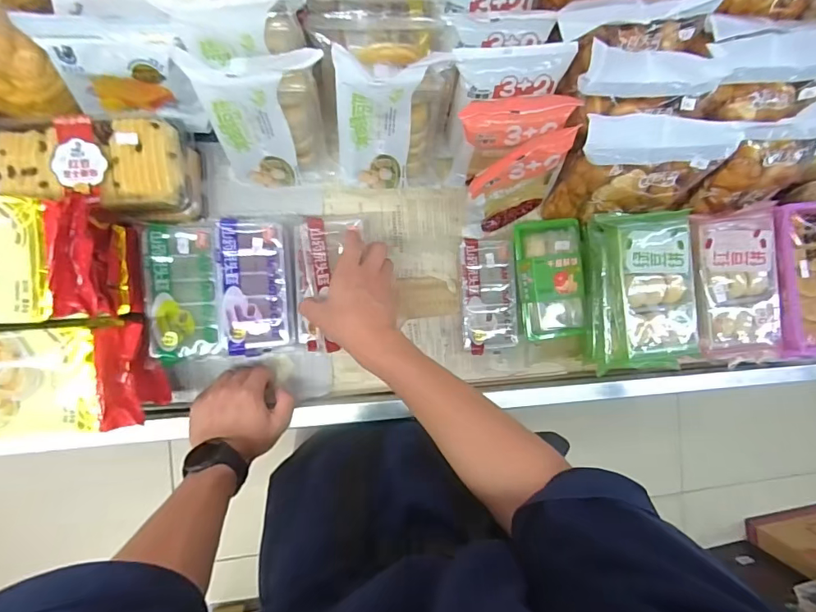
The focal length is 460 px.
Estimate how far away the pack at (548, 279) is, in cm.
62.8
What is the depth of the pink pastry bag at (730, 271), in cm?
55.4
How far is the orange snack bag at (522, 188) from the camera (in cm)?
58.3
